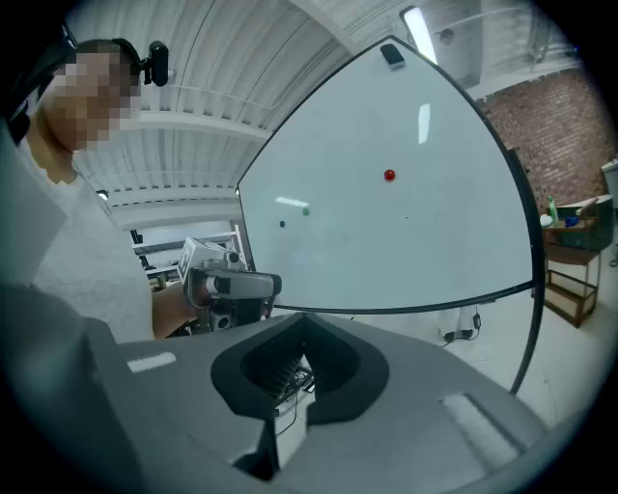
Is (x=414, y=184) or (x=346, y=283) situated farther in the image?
(x=346, y=283)

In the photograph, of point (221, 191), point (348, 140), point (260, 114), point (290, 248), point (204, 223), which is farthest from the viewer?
point (204, 223)

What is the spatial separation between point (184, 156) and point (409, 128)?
252.5cm

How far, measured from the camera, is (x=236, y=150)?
72.53 inches

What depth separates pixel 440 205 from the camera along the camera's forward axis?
0.279 m

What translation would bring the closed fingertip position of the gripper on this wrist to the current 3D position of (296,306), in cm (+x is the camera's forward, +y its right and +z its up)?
(56.8, -5.3, -24.7)

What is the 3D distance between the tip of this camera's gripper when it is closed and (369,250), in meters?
0.367

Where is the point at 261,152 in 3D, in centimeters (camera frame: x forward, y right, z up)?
(72.5, -27.2, 52.0)

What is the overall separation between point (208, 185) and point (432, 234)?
3.197 metres

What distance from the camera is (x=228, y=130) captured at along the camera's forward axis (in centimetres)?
130.7

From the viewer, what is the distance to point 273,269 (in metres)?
0.760

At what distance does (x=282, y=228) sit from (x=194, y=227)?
10.846ft

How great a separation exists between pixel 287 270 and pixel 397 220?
0.512 m

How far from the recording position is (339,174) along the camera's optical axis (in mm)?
449

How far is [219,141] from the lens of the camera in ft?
5.094

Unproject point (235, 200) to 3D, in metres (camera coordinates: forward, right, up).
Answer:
(3.062, -1.699, 1.022)

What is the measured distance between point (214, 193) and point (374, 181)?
306.7 cm

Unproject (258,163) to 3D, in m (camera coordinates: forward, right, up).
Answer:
(0.750, -0.292, 0.466)

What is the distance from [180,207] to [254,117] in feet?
7.181

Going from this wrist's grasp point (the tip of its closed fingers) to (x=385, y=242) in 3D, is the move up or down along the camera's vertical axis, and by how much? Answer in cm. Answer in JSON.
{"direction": "up", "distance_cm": 5.9}

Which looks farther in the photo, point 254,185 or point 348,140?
point 254,185

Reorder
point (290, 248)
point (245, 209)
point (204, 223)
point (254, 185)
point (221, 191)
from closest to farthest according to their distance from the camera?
point (290, 248)
point (254, 185)
point (245, 209)
point (221, 191)
point (204, 223)

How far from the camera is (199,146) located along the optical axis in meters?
1.463

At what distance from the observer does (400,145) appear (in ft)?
1.030

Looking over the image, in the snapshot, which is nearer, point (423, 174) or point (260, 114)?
point (423, 174)

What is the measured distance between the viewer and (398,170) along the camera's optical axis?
0.333m

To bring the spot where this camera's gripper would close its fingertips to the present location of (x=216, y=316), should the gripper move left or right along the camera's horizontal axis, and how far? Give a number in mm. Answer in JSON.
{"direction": "left", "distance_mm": 127}
